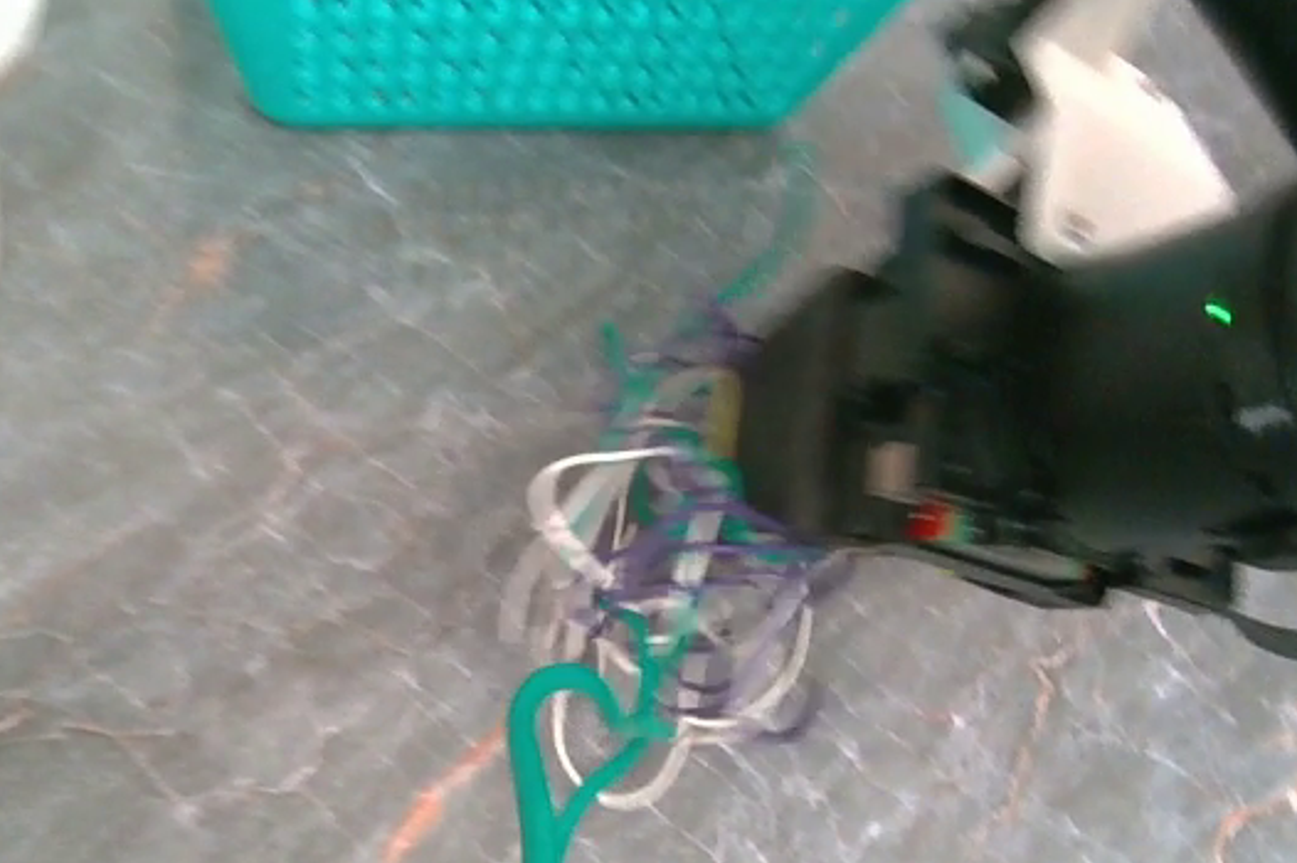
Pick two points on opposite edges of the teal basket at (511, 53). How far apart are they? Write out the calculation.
Real span: about 19.3 cm
Edge pixels: (233, 53), (851, 53)
Span in the image = 851 - 233 = 618 px
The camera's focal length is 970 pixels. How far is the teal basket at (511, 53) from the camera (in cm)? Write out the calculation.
Depth = focal length * real span / span in the image = 970 * 19.3 / 618 = 30.3 cm
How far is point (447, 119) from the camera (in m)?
0.32
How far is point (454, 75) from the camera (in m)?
0.30
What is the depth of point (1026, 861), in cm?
26.0
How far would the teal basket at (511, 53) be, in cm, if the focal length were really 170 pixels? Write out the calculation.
Depth = focal length * real span / span in the image = 170 * 19.3 / 618 = 5.3 cm
